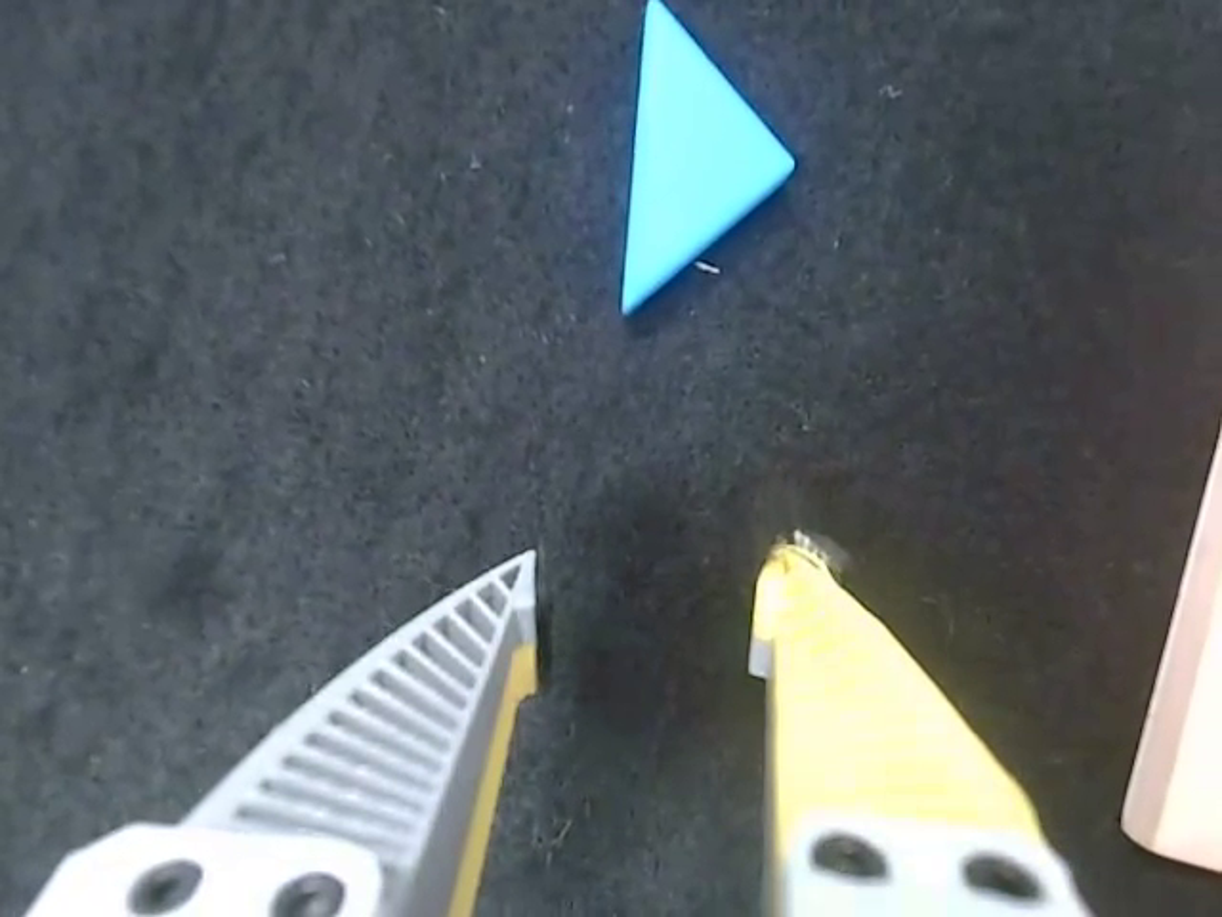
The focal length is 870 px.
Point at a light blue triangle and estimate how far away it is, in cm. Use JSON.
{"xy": [697, 161], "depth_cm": 13.7}
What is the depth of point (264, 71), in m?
0.145
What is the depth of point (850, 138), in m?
0.142
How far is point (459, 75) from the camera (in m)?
0.145
